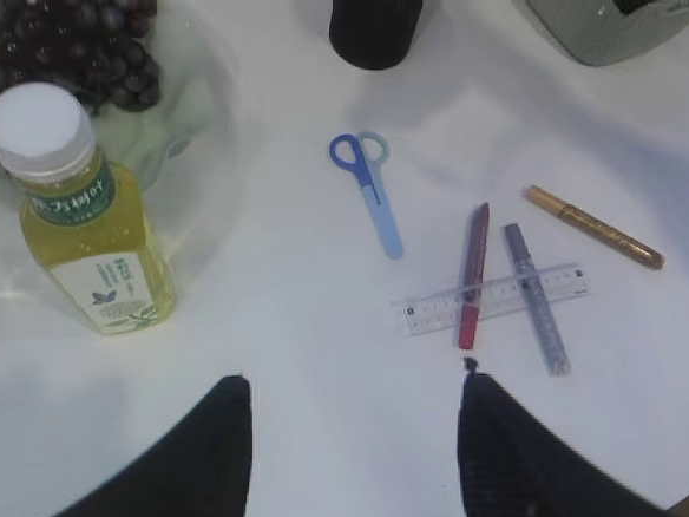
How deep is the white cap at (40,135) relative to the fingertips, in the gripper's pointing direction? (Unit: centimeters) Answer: Estimated 14.7 centimeters.
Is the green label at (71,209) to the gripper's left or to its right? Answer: Left.
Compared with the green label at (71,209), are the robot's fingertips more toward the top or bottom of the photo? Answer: The robot's fingertips are nearer the bottom of the photo than the green label at (71,209).
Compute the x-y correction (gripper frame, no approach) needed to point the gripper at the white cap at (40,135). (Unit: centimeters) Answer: It's 13.2 centimeters to the left and 3.5 centimeters up.
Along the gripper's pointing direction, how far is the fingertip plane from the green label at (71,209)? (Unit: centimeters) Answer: Around 16.9 centimeters to go.
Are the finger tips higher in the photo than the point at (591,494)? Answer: Yes.
